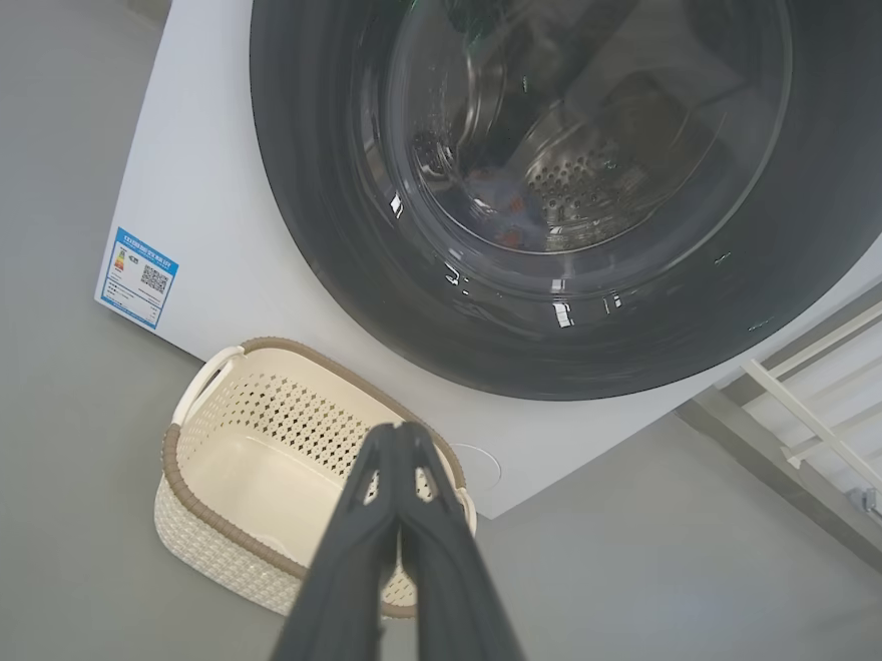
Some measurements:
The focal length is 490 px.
**The blue sticker at column 142, row 268: how wide?
(1) 73mm
(2) 34mm
(3) 326mm
(4) 154mm**
1

**The blue sticker at column 142, row 268 — depth?
(1) 522mm
(2) 262mm**
1

